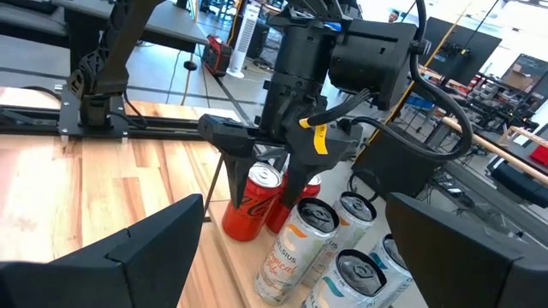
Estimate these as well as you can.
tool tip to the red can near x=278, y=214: 14 in
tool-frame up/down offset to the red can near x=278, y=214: 8 in down
